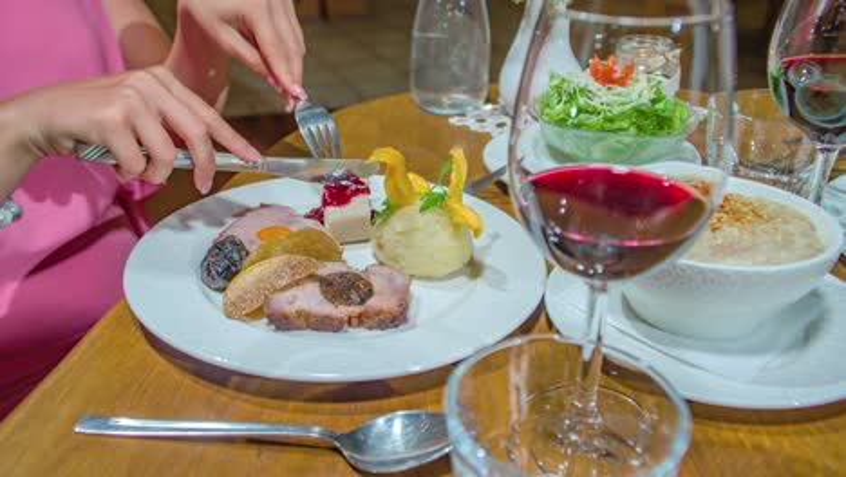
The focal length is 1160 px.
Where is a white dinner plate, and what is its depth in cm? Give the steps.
Pixel: (329, 353)
Opposite edges: (127, 288), (535, 306)
Apparent size = √((535 − 127)² + (306 − 288)²) = 408 px
Real size ≈ 27.8 cm
Depth = focal length × real size ÷ apparent size = 1160 × 27.8 ÷ 408 = 79.0 cm
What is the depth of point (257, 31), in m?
0.999
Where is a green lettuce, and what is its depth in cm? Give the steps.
Pixel: (611, 105)
Opposite edges: (537, 100), (687, 112)
Apparent size = √((687 − 537)² + (112 − 100)²) = 150 px
Real size ≈ 11.7 cm
Depth = focal length × real size ÷ apparent size = 1160 × 11.7 ÷ 150 = 90.5 cm
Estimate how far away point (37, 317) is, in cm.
93.7
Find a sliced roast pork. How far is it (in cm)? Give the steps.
Pixel: (342, 300)
Opposite edges: (264, 309), (409, 289)
Apparent size = √((409 − 264)² + (309 − 289)²) = 146 px
Real size ≈ 9.9 cm
Depth = focal length × real size ÷ apparent size = 1160 × 9.9 ÷ 146 = 78.7 cm
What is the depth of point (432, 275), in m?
0.863
